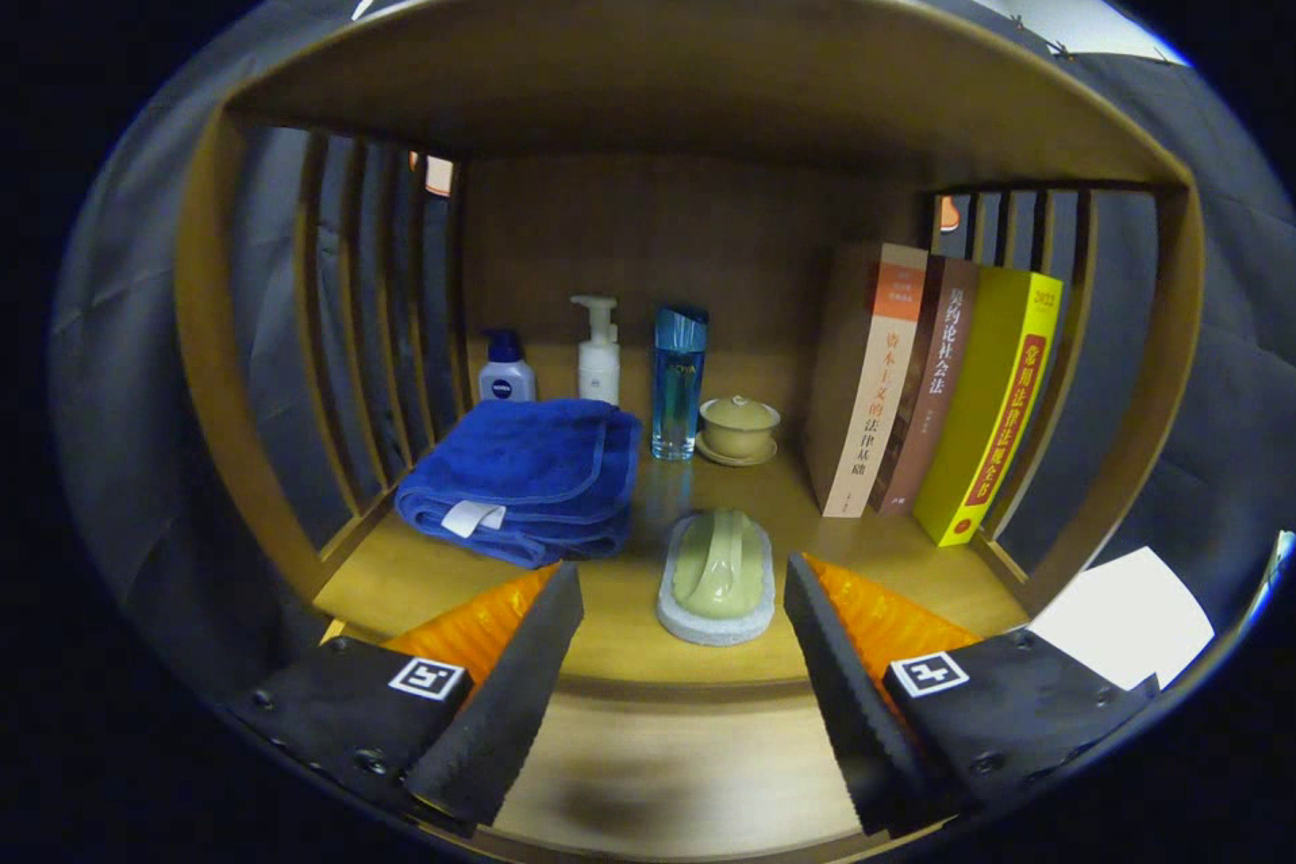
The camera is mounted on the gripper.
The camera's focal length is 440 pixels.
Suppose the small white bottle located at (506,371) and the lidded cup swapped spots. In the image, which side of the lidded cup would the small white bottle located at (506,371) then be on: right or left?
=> Right
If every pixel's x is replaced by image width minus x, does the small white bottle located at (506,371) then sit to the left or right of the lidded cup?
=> Right
